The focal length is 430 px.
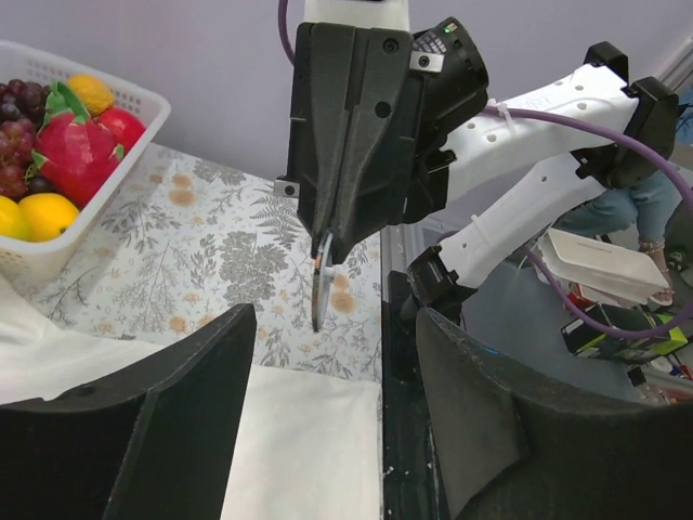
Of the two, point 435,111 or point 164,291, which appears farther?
point 164,291

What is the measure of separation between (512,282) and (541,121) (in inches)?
20.78

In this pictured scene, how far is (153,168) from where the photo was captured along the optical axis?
27.24 inches

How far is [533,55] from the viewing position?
0.642 m

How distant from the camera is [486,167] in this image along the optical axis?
378mm

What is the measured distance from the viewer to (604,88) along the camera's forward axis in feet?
1.224

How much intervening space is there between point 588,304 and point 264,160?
0.675 m

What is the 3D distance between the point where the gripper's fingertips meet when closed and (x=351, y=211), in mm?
53

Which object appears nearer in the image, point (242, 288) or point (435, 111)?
point (435, 111)

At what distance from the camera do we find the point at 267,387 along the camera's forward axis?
1.687ft

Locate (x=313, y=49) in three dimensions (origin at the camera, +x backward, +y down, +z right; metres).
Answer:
(-0.211, -0.107, -0.012)

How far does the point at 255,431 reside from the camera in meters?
0.476

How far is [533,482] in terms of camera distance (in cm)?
6.2

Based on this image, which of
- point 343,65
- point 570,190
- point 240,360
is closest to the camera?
point 240,360

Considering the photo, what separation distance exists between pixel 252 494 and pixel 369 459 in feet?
0.468

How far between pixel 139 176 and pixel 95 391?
2.214 ft

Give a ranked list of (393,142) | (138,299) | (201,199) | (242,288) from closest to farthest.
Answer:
(393,142) < (138,299) < (242,288) < (201,199)

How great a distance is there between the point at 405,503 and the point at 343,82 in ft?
1.534

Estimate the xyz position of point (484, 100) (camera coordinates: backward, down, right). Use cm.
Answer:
(-30.8, -12.0, 10.7)

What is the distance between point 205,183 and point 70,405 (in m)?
0.695

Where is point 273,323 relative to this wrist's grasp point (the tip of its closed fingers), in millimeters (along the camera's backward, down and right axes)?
(-433, 63, -87)

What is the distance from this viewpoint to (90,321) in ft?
1.623

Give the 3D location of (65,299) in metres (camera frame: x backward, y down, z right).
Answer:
(-0.501, 0.042, -0.324)

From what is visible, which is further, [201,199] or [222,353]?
[201,199]

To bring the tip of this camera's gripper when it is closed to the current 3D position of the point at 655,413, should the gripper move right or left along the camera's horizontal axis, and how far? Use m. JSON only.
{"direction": "right", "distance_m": 0.032}

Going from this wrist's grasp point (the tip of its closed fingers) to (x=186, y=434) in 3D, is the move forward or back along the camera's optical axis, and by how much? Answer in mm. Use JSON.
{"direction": "back", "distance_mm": 68}

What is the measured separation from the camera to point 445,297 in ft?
1.836
